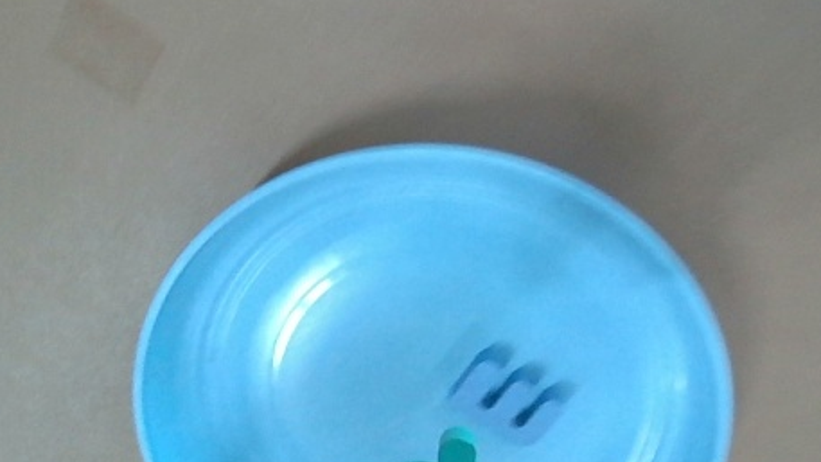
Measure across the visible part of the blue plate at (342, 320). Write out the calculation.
Actual size ≈ 18.9 cm
Opposite edges: (139, 353), (730, 379)
Size in pixels = √((730 − 139)² + (379 − 353)²) = 592 px
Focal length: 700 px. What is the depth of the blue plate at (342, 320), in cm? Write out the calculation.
Depth = focal length × actual size / size in pixels = 700 × 18.9 / 592 = 22.3 cm
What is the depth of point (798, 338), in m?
0.243
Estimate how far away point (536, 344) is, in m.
0.241
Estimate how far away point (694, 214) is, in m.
0.227
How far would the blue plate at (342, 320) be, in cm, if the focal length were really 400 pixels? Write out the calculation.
Depth = focal length × actual size / size in pixels = 400 × 18.9 / 592 = 12.8 cm
